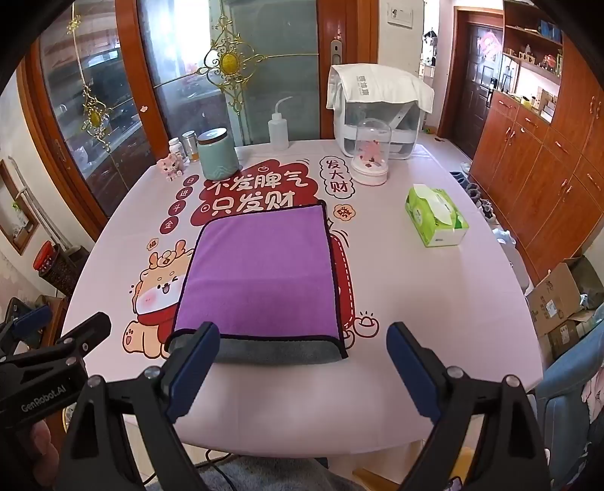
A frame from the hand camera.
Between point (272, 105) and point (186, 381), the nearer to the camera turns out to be point (186, 381).
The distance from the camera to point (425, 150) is seven hundred twenty-four millimetres.
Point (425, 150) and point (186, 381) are nine hundred fifty-three millimetres apart.
